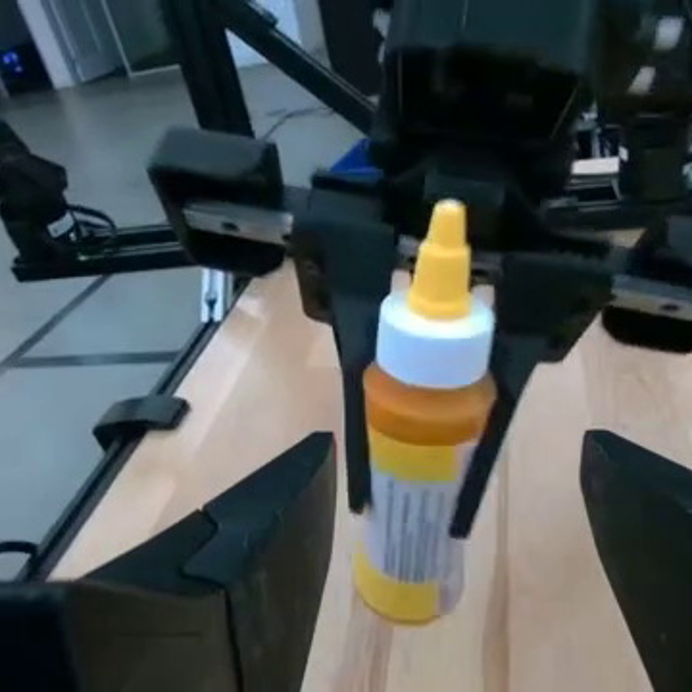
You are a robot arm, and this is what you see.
How far should I advance the hand so its fingertips are level with the little yellow bottle?
A. 4.3cm
B. 1.3cm
C. 2.4cm
A.
How far sideways must you move the gripper to be aligned with the little yellow bottle (centimetres)?
0.3cm left
